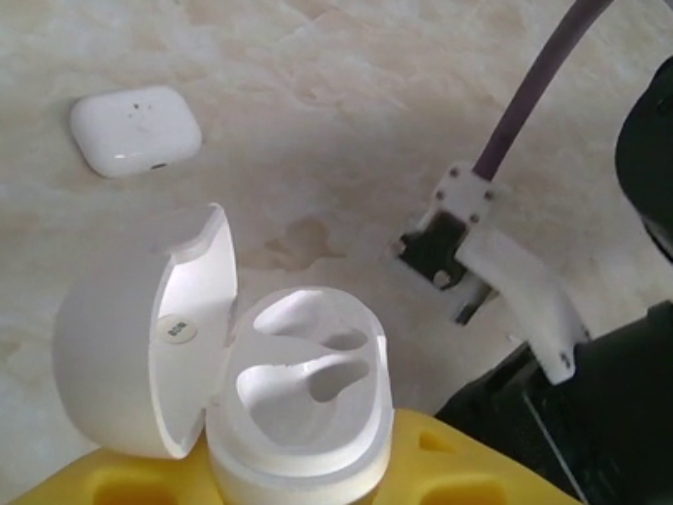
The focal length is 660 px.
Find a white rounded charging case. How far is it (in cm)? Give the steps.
Position in the image: (288, 387)
Edges: (85, 275), (381, 474)
Size in the image = sqrt((381 - 85)**2 + (474 - 275)**2) = 357 px
True size ~ 3.9 cm
Depth = focal length * true size / size in the image = 660 * 3.9 / 357 = 7.2 cm
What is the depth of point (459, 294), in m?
0.225
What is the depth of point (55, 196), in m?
0.295
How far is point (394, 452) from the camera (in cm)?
7.7
